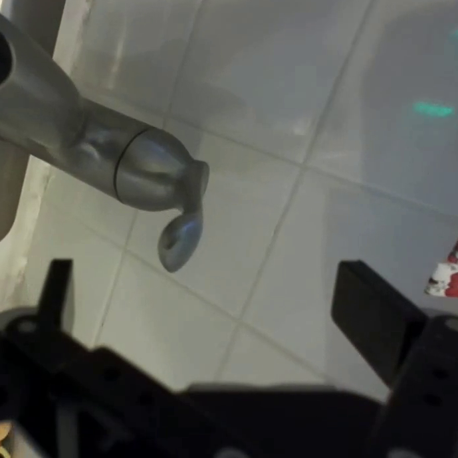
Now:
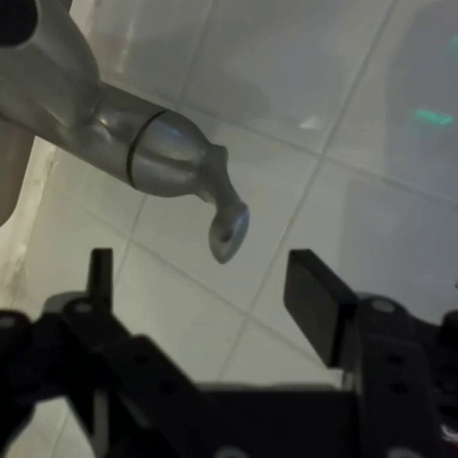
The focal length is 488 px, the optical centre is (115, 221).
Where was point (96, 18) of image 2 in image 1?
[85, 36]
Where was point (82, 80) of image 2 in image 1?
[63, 108]
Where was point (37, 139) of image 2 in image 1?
[31, 157]
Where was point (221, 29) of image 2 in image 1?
[203, 45]
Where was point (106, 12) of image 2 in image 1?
[94, 31]
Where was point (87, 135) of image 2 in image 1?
[76, 154]
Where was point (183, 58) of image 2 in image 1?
[168, 74]
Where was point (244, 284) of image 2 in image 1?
[235, 291]
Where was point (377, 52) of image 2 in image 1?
[351, 64]
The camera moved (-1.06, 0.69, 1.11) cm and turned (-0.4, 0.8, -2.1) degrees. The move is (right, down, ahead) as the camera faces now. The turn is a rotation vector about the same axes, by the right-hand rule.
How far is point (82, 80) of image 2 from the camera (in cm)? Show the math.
Same point in image 1: (63, 108)
Lens distortion: small
Without the rotation = (63, 108) rotated by (0.4, -0.8, 2.1) degrees = (60, 102)
Parallax in x = 60 - 82 = -22 px
Pixels from centre = 60 - 115 = -55 px
Depth = (focal length * move right - pixels from centre * move ahead) / parallax = (488 * (-1.06) - (-55) * 1.11) / (-22) = (-517.28 - (-61.05)) / (-22) = -456.23 / (-22) = 20.7 cm
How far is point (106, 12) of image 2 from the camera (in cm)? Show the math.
Same point in image 1: (94, 31)
Lens distortion: small
Without the rotation = (94, 31) rotated by (0.4, -0.8, 2.1) degrees = (94, 26)
Parallax in y = 26 - 12 = 14 px
Pixels from centre = 26 - 221 = -195 px
Depth = (focal length * move down - pixels from centre * move ahead) / parallax = (488 * 0.69 - (-195) * 1.11) / 14 = (336.72 - (-216.45)) / 14 = 553.17 / 14 = 39.5 cm
